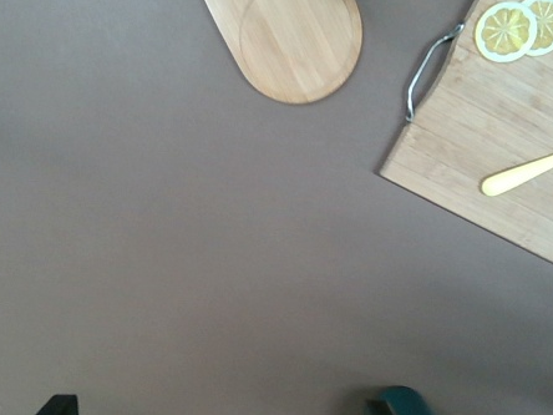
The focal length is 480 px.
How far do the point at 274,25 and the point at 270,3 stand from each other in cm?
2.2

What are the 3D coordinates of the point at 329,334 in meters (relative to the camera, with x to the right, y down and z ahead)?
(0.066, 0.160, 0.600)

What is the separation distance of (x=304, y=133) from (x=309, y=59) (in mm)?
79

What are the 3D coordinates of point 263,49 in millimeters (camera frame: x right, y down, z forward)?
(-15, -168, 528)

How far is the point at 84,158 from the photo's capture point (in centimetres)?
55.1

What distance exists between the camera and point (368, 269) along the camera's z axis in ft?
1.92

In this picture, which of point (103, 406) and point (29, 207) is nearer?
point (29, 207)

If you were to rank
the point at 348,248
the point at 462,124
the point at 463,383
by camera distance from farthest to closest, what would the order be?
the point at 463,383 → the point at 348,248 → the point at 462,124

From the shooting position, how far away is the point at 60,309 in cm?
58.5

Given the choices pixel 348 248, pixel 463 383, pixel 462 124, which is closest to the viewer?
pixel 462 124

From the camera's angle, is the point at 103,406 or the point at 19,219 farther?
the point at 103,406

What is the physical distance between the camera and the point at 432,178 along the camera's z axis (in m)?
0.56

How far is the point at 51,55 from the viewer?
1.734ft

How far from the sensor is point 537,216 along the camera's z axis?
567 mm

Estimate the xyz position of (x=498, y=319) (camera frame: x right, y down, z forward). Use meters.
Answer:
(0.275, 0.140, 0.602)

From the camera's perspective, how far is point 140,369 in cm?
60.4

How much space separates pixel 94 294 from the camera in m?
0.58

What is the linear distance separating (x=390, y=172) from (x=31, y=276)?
44.8 centimetres

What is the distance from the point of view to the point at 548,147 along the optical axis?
0.55 metres

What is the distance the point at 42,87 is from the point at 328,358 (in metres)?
0.47

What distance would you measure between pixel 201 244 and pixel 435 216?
0.28 m

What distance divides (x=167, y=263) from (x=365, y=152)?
0.876 ft

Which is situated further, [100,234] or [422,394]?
[422,394]
